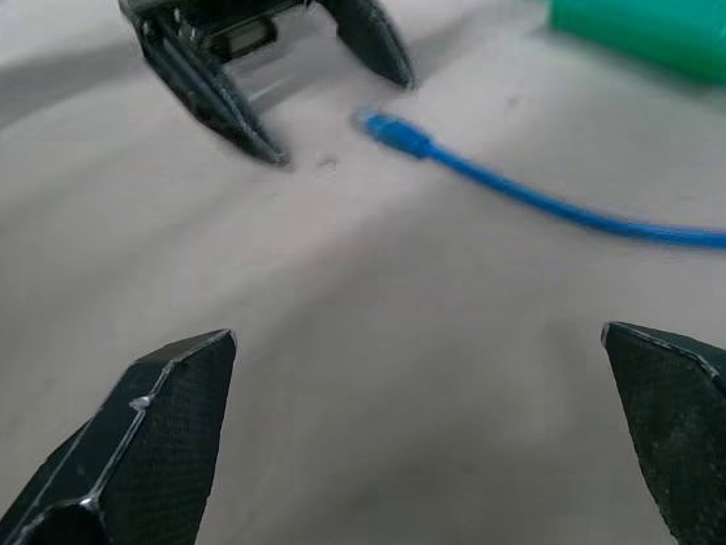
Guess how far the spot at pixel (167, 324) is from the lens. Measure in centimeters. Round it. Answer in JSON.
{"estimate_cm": 14}
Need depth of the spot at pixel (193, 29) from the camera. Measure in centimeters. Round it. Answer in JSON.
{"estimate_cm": 20}
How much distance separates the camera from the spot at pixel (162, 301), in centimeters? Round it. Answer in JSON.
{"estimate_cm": 15}
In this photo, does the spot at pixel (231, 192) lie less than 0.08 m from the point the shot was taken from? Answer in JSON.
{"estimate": false}
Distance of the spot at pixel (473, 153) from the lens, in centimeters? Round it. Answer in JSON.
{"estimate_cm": 18}
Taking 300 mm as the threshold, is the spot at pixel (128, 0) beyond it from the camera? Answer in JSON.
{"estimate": false}
